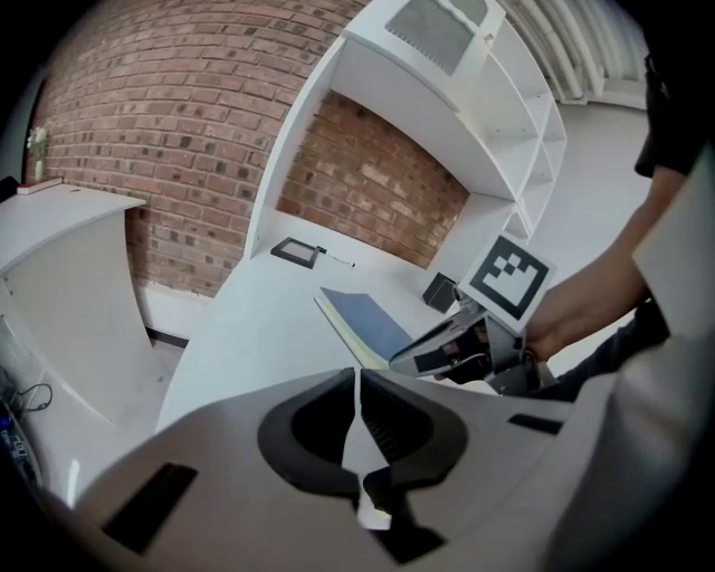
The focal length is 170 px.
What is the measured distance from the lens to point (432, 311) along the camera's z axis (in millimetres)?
579

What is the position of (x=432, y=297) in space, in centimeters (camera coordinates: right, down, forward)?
(27.8, 4.3, 59.2)

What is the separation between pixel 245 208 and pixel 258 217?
1.094 ft

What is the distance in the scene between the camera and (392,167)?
57.6cm

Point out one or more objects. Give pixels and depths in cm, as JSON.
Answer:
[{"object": "notebook", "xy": [369, 322], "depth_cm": 33.3}]

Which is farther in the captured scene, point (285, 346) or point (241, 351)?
point (285, 346)

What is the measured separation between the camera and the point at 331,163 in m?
0.52

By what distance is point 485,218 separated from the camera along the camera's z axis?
56.1cm

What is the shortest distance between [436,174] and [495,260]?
73.3 centimetres

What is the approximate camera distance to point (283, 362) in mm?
183

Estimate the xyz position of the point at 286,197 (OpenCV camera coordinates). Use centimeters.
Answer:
(-25.4, -32.0, 54.0)

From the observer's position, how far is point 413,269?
775mm

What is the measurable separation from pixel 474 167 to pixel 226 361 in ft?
2.56

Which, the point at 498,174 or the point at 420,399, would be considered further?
the point at 498,174

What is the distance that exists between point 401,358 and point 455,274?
1.978 ft

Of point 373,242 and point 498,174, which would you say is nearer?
point 498,174

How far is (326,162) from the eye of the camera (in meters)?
0.51

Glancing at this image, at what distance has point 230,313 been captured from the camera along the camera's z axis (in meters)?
0.20
